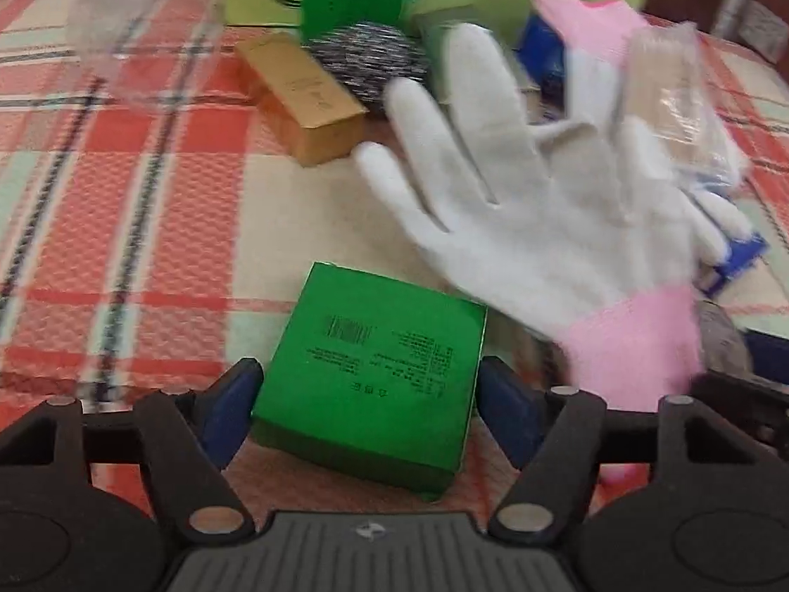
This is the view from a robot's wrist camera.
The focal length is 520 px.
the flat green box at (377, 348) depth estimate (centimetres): 14.6
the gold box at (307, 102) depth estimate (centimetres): 22.5
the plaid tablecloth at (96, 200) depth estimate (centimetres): 20.4
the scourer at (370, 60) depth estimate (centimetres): 23.9
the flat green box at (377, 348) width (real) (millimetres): 57
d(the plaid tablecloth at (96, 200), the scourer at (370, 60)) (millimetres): 141
